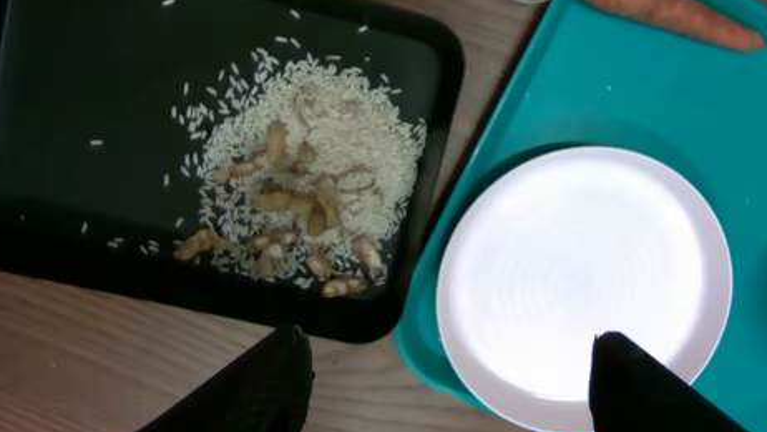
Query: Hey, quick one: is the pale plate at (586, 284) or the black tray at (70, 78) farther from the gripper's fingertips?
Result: black tray
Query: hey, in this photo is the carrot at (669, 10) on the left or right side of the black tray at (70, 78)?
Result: right
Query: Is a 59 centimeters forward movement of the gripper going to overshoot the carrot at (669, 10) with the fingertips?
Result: yes
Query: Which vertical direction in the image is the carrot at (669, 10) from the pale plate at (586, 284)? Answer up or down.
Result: up
